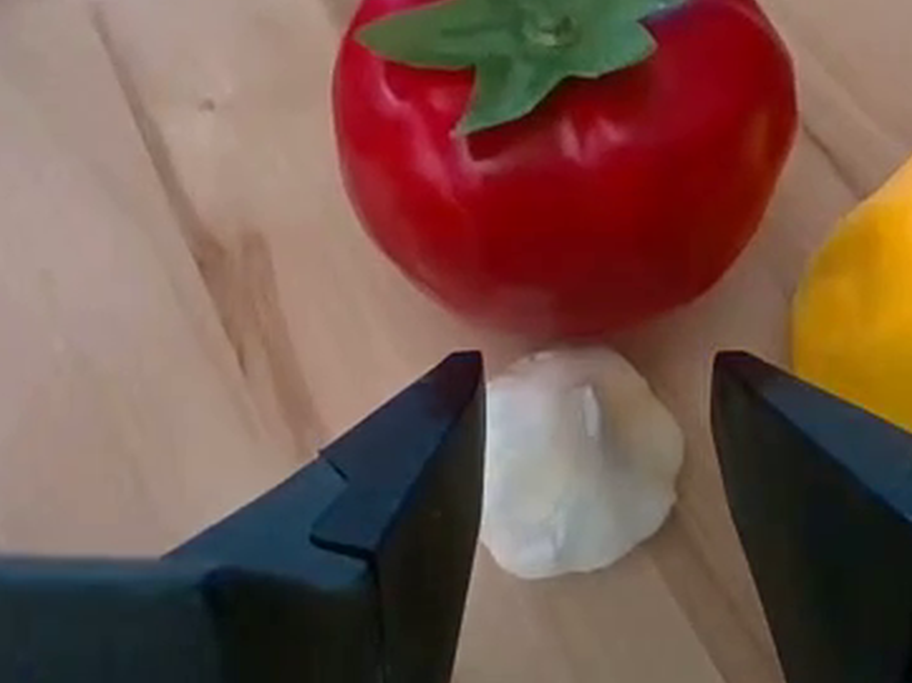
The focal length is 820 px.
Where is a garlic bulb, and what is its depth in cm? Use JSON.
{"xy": [585, 439], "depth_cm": 11.9}
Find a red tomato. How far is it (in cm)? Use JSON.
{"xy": [563, 218], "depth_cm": 10.1}
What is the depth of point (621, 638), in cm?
12.9
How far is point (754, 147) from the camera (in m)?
0.107
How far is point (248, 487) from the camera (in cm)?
14.1
